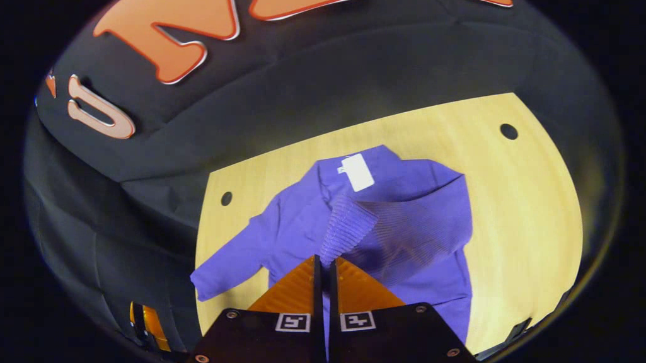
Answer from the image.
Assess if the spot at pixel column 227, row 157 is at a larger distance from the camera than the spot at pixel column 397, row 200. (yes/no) yes
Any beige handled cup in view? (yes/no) no
